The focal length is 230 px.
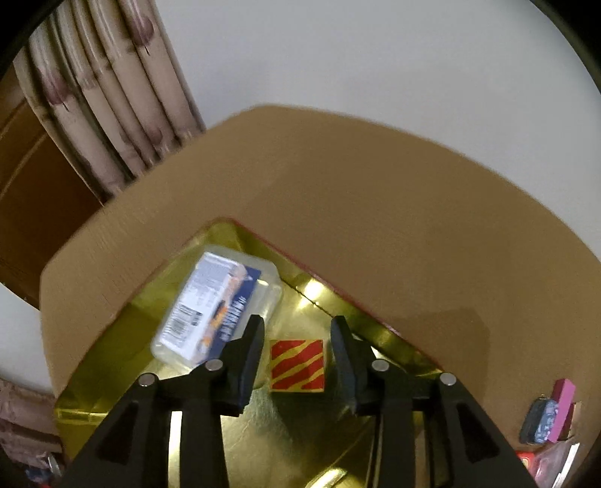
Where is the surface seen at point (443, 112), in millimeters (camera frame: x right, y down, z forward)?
(244, -243, 269)

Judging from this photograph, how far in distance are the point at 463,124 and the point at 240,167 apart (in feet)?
1.181

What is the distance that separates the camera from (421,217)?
0.702 ft

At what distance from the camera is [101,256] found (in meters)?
0.224

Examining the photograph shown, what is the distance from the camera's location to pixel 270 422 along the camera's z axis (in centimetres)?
12.7

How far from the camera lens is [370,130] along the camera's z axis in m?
0.304

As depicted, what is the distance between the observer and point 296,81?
0.410 m

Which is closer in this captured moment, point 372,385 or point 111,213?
point 372,385

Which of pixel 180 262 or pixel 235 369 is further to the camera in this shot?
pixel 180 262

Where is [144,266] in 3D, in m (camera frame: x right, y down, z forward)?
(-0.159, 0.008, 0.204)

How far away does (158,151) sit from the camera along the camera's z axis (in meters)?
0.584

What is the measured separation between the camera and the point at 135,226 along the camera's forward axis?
24.0 cm

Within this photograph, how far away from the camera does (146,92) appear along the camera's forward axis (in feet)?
1.451

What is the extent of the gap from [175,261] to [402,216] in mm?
214

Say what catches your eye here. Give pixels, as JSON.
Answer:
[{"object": "case", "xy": [218, 304]}, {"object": "striped box", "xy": [298, 365]}]

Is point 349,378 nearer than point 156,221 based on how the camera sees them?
Yes

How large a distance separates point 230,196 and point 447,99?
1.206 ft

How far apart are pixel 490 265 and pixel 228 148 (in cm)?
36.2
